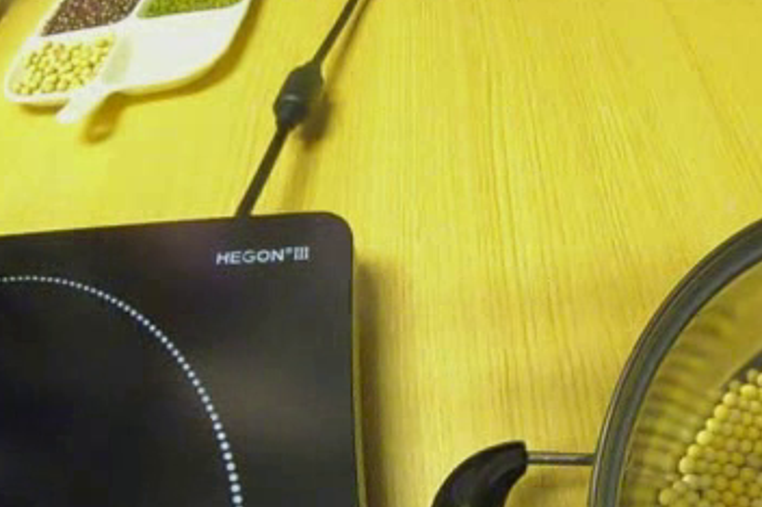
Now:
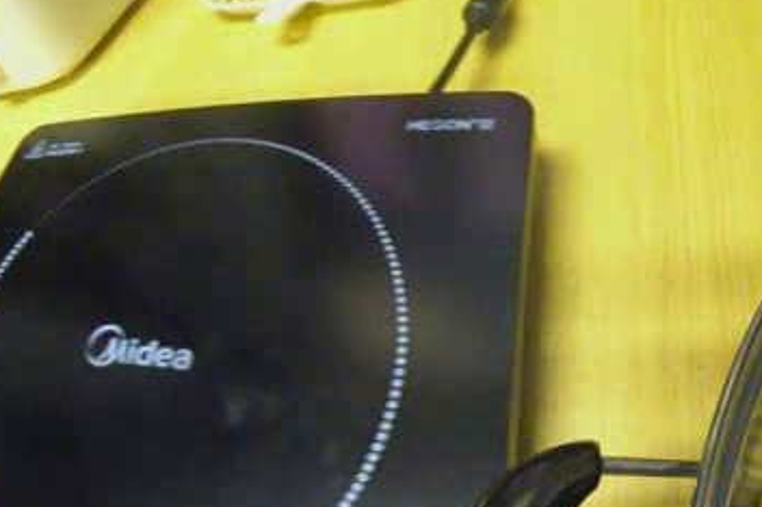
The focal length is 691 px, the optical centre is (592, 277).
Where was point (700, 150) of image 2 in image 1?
[531, 247]
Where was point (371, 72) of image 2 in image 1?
[178, 177]
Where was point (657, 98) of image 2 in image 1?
[482, 189]
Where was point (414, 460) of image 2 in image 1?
out of view
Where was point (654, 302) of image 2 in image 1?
[498, 424]
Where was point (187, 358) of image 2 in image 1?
out of view
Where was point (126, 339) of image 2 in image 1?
out of view
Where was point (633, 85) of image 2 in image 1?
[456, 175]
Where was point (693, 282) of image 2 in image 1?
[537, 399]
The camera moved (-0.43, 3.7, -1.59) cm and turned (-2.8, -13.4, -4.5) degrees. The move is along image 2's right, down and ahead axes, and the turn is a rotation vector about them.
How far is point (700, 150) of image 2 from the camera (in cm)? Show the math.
Match in image 1: (531, 247)
Lens distortion: too large to triangulate
Estimated depth ≈ 30.6 cm
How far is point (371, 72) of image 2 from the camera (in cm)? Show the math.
Match in image 1: (178, 177)
Lens distortion: too large to triangulate
Estimated depth ≈ 33.8 cm
